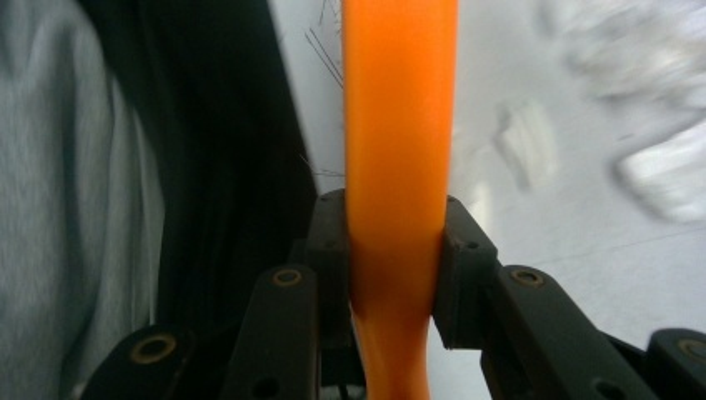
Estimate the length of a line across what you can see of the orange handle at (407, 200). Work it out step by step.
Real span ≈ 2.2 cm
Edge pixels: (347, 200), (445, 200)
Span in the image = 445 - 347 = 98 px
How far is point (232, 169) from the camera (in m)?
0.233
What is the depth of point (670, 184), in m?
0.167
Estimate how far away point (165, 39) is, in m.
0.243
